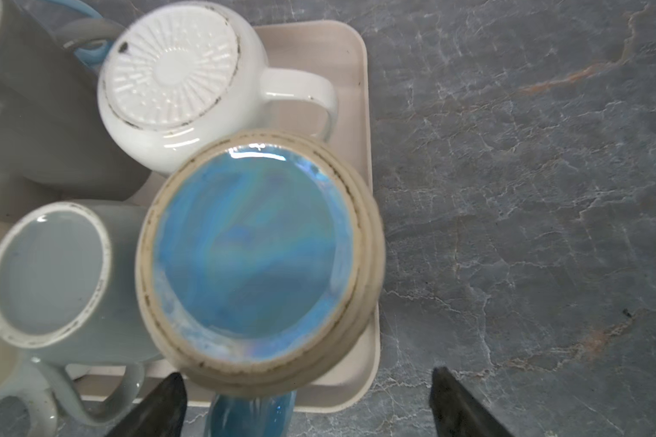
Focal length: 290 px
Query: In the picture, is the slim grey mug at [50, 270] further left or further right than the cream plastic tray at [353, 66]?
Result: left
Query: For the cream plastic tray at [353, 66] to reach the slim grey mug at [50, 270], which depth direction relative to the camera is needed: farther or closer?
Result: closer
Query: can you tell me if the slim grey mug at [50, 270] is down or up from the cream plastic tray at [353, 66] in the picture?
Result: down
